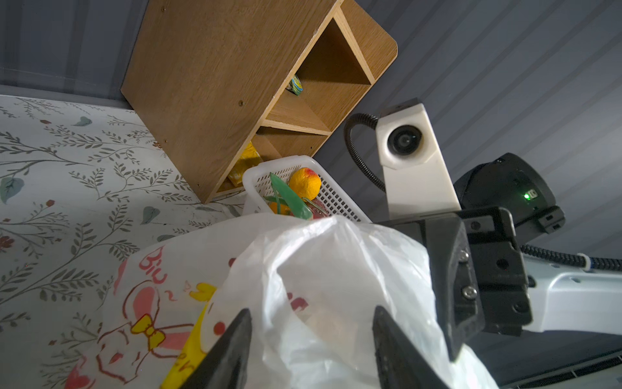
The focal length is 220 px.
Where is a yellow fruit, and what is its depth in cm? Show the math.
Pixel: (305, 182)
Opposite edges: (294, 172), (318, 194)
Size in pixels = √((318 − 294)² + (194 − 172)²) = 33 px
Actual size ≈ 6.5 cm
Distance from the camera = focal length × actual size ÷ size in pixels = 220 × 6.5 ÷ 33 = 43.3 cm
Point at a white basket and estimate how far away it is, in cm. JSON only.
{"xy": [338, 201], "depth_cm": 52.1}
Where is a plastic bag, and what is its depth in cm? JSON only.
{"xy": [366, 272], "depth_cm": 9.7}
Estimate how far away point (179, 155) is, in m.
0.369
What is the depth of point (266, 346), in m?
0.083
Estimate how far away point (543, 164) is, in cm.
45.6
